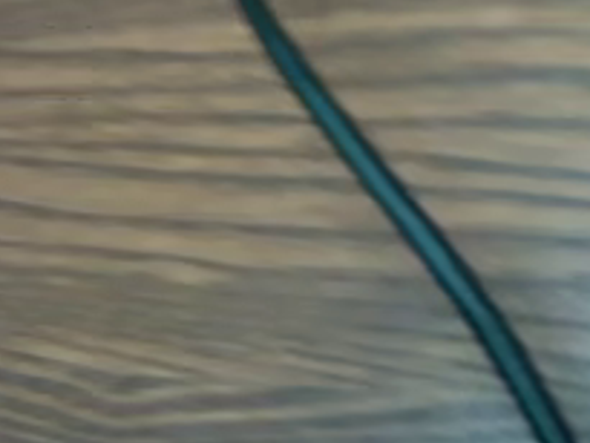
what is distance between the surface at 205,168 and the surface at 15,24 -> 7.0 centimeters
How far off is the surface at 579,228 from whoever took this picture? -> 14.3 centimeters
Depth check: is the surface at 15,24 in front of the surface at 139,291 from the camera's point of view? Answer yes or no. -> no
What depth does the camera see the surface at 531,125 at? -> 15.4 centimeters
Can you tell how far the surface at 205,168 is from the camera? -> 18.2 centimeters
